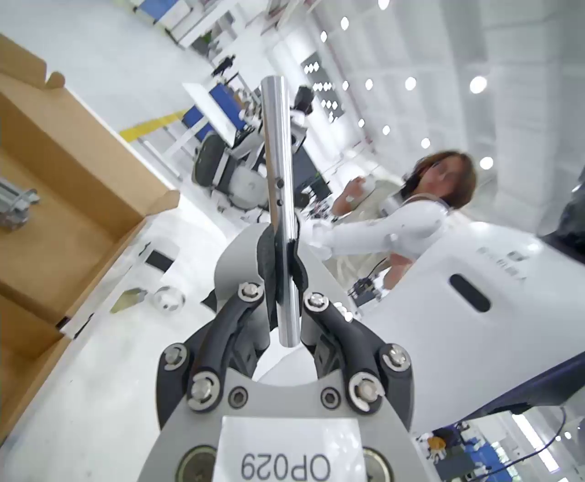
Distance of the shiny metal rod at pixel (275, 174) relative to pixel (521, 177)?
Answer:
It's about 524.2 centimetres.
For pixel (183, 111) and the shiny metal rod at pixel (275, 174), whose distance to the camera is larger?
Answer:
Farther: pixel (183, 111)
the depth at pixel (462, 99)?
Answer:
Approximately 358.5 centimetres.
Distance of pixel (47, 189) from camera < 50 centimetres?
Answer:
yes
